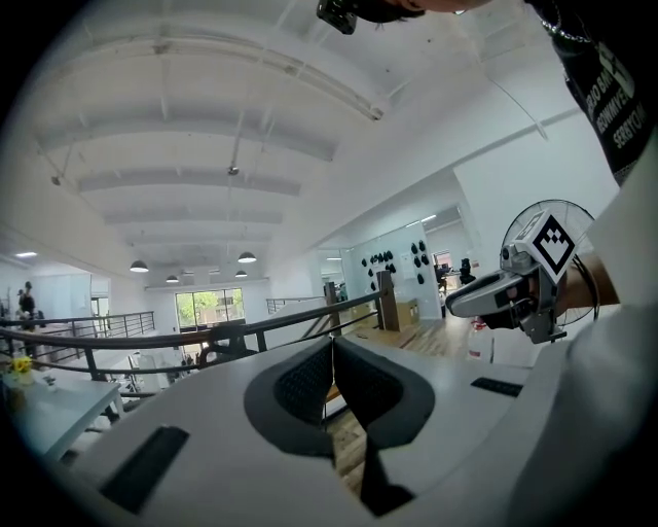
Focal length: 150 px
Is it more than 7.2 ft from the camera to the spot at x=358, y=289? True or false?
true

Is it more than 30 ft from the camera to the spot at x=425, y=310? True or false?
false

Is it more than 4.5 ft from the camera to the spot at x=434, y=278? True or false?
true

